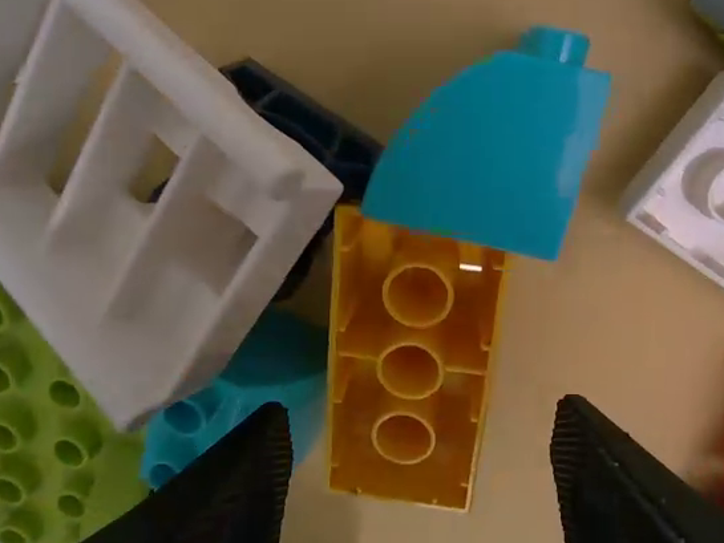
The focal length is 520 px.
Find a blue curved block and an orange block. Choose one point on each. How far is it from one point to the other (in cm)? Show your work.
Blue curved block: at (489, 154), depth: about 7.7 cm
Orange block: at (409, 371), depth: about 10.5 cm
Offset in the image plane: about 4.1 cm
Depth offset = 10.5 - 7.7 = 2.8 cm
Total distance = sqrt(offset in the image plane^2 + depth offset^2) = sqrt(4.1^2 + 2.8^2) = 5.0 cm
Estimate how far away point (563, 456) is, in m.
0.088
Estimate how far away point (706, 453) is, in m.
0.129
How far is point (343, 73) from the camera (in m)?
0.109
